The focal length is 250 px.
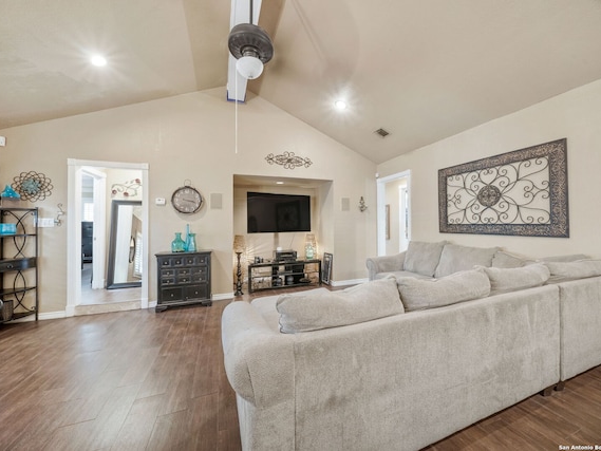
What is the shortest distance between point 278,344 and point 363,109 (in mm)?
3672

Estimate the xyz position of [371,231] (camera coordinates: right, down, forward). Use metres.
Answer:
(1.52, 0.13, 5.26)

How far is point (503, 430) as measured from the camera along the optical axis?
1450mm

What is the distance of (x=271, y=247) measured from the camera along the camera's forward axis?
5.40 meters

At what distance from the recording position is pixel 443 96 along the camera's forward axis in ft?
9.72

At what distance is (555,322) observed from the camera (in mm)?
1684

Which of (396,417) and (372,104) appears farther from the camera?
(372,104)

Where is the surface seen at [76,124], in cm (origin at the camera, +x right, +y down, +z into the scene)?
(-313, -143, 369)

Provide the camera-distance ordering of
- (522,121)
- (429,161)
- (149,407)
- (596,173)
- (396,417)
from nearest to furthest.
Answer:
(396,417) → (149,407) → (596,173) → (522,121) → (429,161)

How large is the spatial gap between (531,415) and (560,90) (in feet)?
9.43

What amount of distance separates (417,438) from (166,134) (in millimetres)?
4628

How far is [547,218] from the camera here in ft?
8.28

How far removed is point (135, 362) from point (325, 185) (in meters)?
4.12

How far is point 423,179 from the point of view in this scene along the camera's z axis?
13.5ft

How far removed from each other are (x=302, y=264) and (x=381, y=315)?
3825 mm

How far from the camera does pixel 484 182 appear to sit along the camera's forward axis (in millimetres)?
3156

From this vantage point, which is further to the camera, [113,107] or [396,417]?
[113,107]

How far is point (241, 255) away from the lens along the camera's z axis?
5.09 metres

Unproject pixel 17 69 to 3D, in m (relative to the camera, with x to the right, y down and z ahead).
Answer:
(-2.75, -1.53, 2.59)

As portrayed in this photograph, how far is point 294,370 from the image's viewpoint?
3.37 ft

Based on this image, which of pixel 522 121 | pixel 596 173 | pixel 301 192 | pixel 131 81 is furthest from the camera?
pixel 301 192

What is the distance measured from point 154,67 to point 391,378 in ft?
13.4
